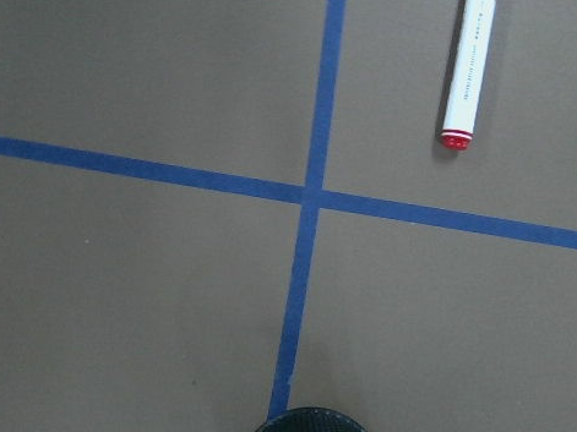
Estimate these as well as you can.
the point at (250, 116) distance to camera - 31.3 cm
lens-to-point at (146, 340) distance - 31.4 cm
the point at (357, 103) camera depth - 31.4 cm
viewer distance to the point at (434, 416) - 31.6 cm
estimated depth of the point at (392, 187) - 31.5 cm
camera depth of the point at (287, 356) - 31.5 cm
